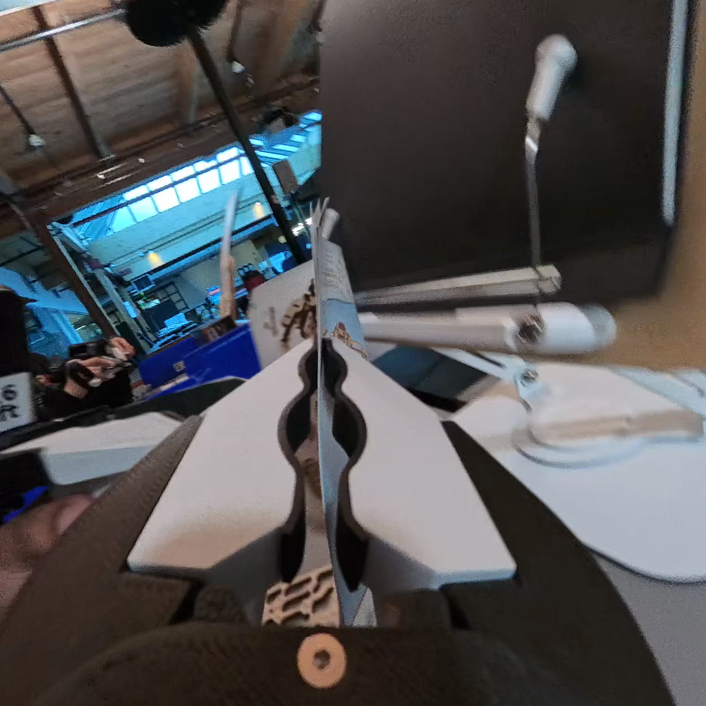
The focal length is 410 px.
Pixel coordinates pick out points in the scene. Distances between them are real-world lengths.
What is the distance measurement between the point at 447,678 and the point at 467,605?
0.01 m

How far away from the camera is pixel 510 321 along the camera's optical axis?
0.530ft

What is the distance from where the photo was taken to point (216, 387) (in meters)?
0.19

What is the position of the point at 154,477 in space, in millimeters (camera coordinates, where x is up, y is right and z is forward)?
(-24, -39, 75)

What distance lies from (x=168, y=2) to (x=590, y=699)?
6.725 feet

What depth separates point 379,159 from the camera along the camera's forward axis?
0.27 meters

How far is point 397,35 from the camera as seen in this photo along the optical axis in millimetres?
254

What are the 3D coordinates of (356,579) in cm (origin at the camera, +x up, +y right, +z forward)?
(-4.4, 0.0, 7.6)

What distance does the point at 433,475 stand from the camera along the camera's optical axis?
8.0 centimetres

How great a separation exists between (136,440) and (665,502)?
264 millimetres

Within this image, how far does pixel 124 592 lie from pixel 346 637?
33mm

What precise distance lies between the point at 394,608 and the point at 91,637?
0.04 meters

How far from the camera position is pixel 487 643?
0.167 feet

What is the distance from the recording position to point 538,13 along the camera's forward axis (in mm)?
162

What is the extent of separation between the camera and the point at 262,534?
6.6cm

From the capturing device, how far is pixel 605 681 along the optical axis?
0.05 metres

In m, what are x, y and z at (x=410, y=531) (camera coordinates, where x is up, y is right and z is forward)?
(-0.031, 0.009, 0.069)
